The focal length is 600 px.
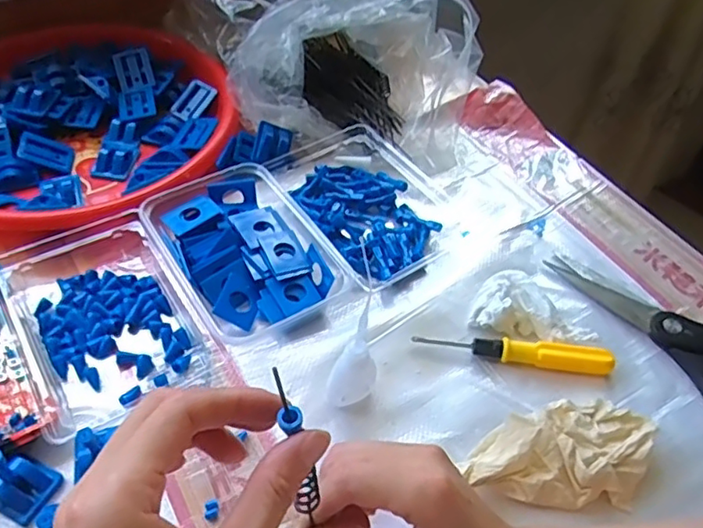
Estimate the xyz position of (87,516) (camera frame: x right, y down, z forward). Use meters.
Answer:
(-0.083, 0.080, 0.188)

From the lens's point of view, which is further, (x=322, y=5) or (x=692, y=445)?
(x=322, y=5)

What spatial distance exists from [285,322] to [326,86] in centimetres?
29.1

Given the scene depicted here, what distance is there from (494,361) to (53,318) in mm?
331

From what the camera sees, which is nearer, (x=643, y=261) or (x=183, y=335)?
(x=183, y=335)

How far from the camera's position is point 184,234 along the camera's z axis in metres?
0.489

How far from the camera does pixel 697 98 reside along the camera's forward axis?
144.2cm

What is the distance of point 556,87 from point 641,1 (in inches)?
9.47

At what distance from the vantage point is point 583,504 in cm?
36.6

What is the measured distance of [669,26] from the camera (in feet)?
4.177

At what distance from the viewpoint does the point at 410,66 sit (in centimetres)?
61.2

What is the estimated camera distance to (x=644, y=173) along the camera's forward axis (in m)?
1.618

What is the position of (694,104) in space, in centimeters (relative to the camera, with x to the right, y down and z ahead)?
(83.9, -39.0, 145.7)

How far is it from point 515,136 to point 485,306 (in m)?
0.249

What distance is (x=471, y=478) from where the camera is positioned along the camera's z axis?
36.9cm

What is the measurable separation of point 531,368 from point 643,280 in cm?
14.9

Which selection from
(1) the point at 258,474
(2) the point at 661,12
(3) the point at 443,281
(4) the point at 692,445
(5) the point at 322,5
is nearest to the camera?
(1) the point at 258,474

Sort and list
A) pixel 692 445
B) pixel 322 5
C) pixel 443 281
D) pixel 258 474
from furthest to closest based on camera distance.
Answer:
pixel 322 5 > pixel 443 281 > pixel 692 445 > pixel 258 474

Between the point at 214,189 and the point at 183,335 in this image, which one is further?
the point at 214,189

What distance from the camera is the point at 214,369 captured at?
1.420ft

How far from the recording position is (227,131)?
1.865 ft

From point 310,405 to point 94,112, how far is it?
386mm

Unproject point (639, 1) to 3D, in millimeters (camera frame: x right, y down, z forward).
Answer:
(596, -544, 1234)
